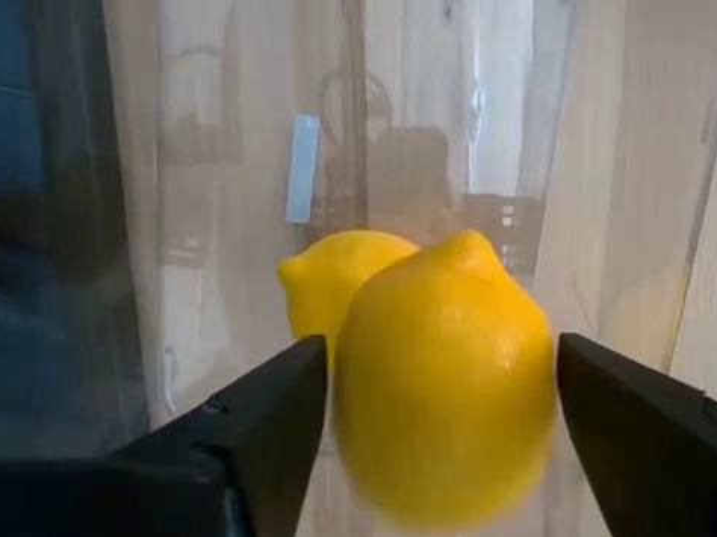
- end effector lateral offset to the lemon at pixel column 445, row 397: Left 0.3 centimetres
- the lemon at pixel column 445, row 397 z distance from camera: 8.9 centimetres
